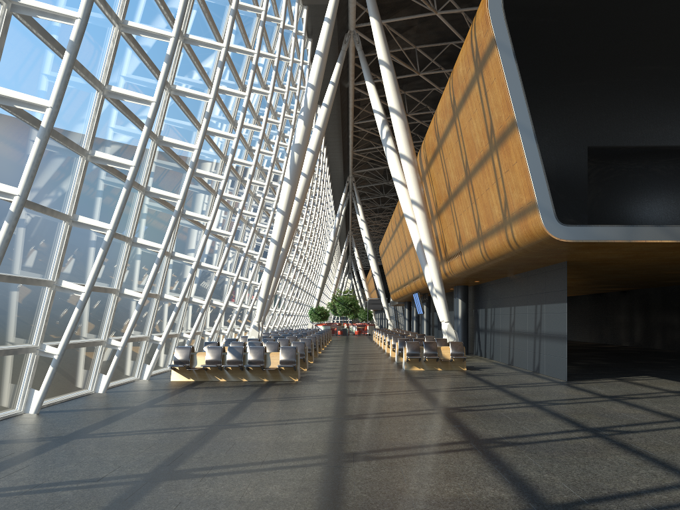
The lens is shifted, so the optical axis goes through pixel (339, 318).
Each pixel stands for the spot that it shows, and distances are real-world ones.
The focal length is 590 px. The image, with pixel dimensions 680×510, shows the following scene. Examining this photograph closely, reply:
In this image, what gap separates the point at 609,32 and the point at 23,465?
48.8 feet

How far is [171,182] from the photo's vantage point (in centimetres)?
1412

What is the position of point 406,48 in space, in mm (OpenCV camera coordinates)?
(3722, -15195, 32977)

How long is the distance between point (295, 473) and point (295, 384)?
805 cm

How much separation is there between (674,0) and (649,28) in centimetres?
119

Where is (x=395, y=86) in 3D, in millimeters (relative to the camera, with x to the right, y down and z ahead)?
(1959, -8191, 20679)

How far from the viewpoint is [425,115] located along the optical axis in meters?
46.0

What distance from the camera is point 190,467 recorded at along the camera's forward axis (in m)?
6.25

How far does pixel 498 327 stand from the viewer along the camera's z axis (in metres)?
21.5

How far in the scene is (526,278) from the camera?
18046 millimetres

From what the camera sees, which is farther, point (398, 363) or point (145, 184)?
point (398, 363)

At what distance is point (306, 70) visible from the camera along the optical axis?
2814 cm

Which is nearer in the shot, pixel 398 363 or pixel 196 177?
pixel 196 177

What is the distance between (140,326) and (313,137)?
13839 millimetres

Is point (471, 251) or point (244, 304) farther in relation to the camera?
point (244, 304)

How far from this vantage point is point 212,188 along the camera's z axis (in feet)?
56.8

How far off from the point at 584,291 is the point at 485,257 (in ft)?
57.3

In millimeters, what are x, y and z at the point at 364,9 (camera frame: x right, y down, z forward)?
(1160, -14786, 28020)

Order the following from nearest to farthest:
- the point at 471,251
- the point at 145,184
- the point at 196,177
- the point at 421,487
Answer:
the point at 421,487, the point at 145,184, the point at 196,177, the point at 471,251

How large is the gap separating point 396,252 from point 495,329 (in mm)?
16470

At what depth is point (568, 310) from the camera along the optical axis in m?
43.0

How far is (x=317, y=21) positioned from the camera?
2458 cm

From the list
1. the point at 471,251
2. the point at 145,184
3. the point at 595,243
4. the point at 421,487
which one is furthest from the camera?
the point at 471,251
